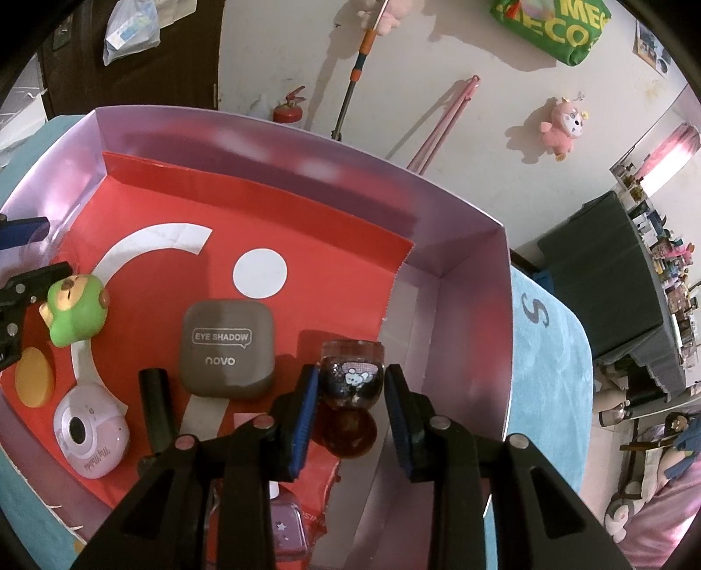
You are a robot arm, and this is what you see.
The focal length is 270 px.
The dark glittery jar @ (351, 371) measures 2.6 centimeters across.
In this image, the depth of the blue cloth @ (553, 371) is roughly 18.9 centimeters.
From the look of it, the dark glittery jar @ (351, 371) is 10.8 centimeters from the camera.
A straight line from the dark glittery jar @ (351, 371) to the blue cloth @ (553, 371) would be 20.5 centimeters long.
